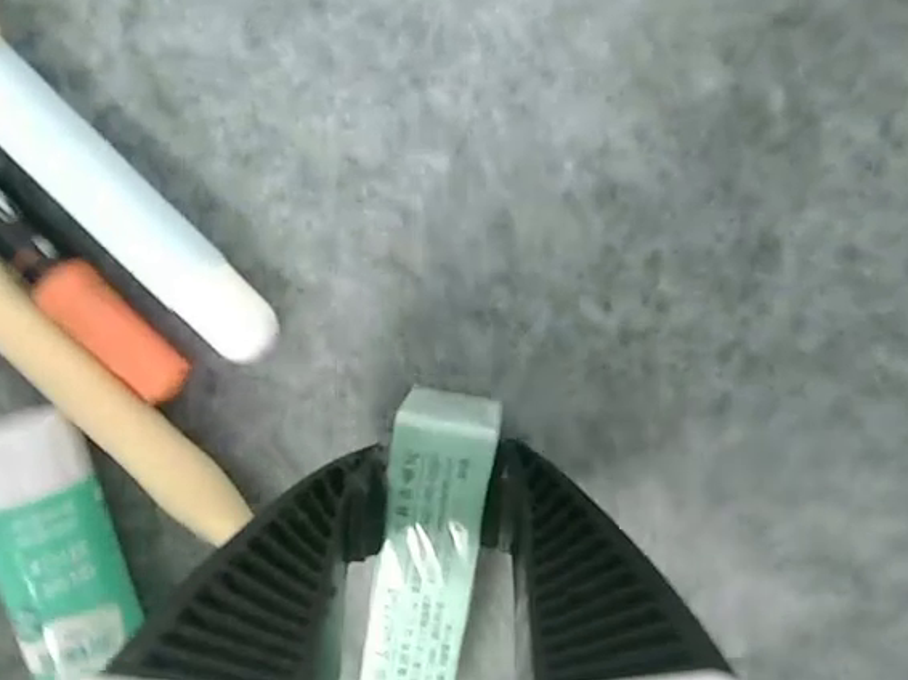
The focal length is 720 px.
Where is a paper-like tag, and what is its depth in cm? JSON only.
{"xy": [445, 433], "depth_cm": 11.1}
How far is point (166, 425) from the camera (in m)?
0.122
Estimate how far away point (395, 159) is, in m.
0.120
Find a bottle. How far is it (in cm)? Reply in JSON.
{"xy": [21, 465], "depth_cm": 11.8}
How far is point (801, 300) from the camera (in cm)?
11.7
